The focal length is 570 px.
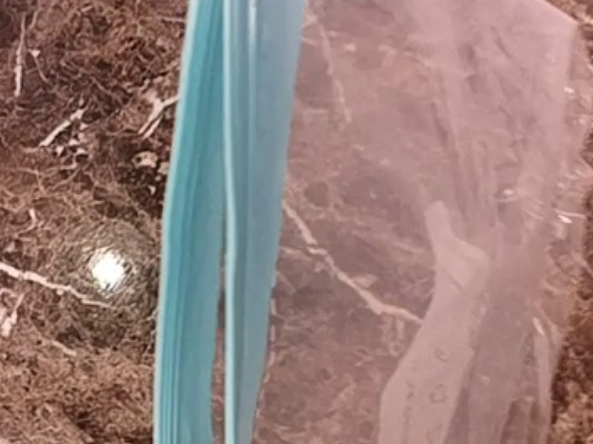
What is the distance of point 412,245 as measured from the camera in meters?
0.330

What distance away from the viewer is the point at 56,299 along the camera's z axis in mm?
319

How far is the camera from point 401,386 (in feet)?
0.974

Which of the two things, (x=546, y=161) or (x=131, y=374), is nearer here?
(x=131, y=374)

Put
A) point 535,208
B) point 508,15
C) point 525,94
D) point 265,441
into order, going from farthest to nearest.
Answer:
point 508,15, point 525,94, point 535,208, point 265,441

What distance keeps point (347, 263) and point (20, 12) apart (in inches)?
13.23

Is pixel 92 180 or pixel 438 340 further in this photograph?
pixel 92 180

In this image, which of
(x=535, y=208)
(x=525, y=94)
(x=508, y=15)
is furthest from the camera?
(x=508, y=15)

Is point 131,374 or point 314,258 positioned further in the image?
point 314,258

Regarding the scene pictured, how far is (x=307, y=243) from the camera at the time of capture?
0.329 m

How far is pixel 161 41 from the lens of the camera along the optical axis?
1.298 ft

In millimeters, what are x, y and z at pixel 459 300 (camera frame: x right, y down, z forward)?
(93, 44, 316)

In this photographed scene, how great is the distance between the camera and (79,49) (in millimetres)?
396

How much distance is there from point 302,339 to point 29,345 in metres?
0.160

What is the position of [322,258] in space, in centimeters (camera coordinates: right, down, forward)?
(1.5, 2.1, 32.6)

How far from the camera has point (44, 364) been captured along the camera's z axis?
30.2 cm

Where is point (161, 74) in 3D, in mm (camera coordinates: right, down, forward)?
(-93, -103, 384)

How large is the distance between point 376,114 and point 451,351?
157 millimetres

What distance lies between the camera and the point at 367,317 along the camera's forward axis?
31.3cm

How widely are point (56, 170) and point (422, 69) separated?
0.846 ft

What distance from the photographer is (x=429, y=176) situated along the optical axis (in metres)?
0.349

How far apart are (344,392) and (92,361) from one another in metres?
0.141

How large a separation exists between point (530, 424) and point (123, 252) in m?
0.256
